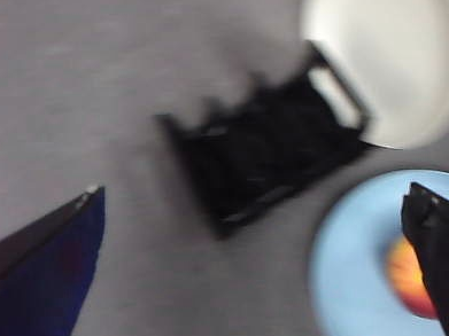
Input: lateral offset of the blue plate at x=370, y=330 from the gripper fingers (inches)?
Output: 4.0 inches right
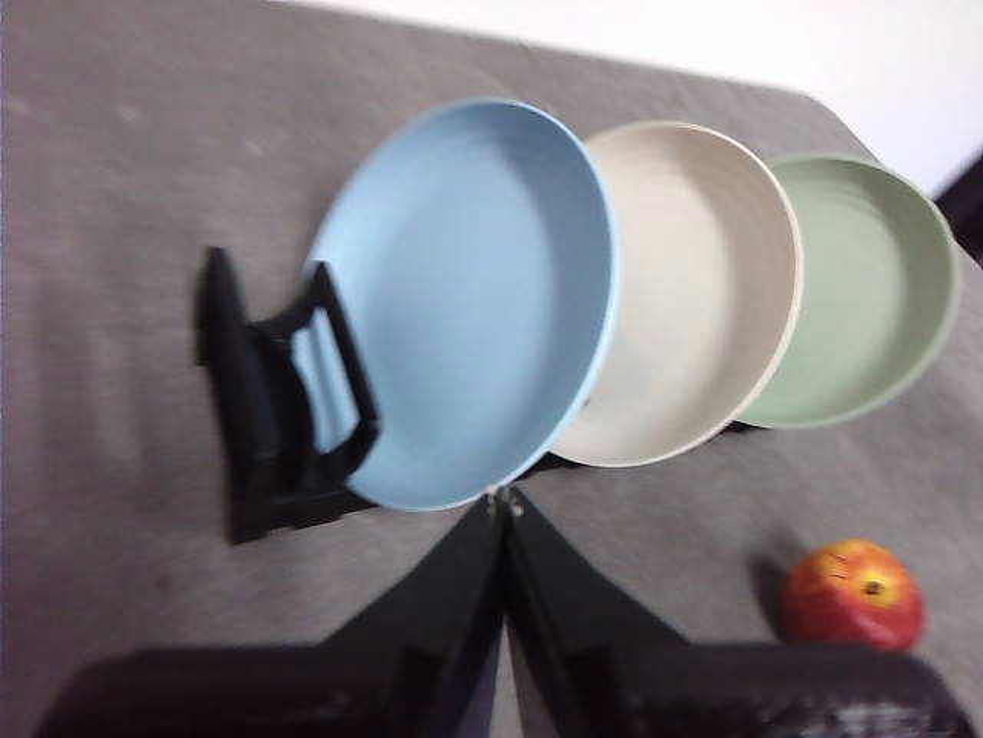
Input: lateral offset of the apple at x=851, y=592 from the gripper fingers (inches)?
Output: 7.8 inches right
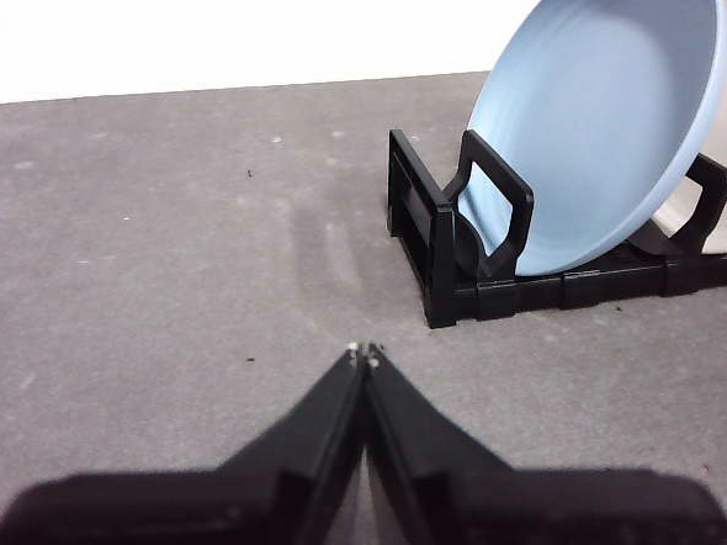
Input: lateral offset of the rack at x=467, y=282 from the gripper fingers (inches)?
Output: 2.4 inches right
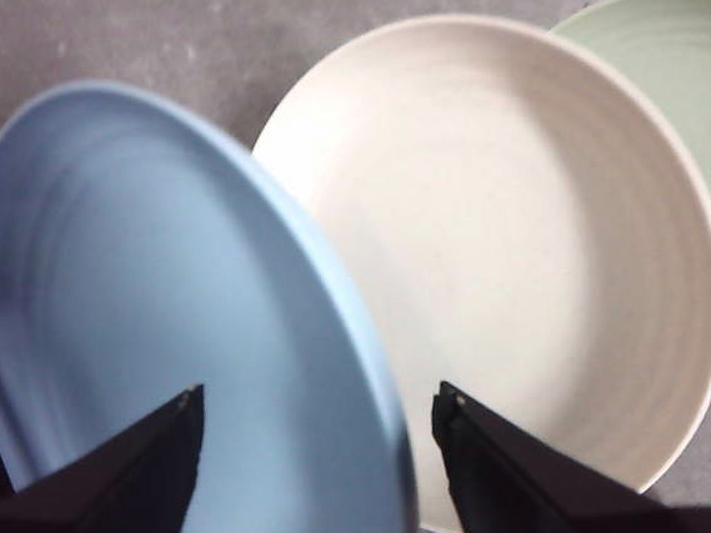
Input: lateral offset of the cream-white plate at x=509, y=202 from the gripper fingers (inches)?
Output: 2.9 inches right
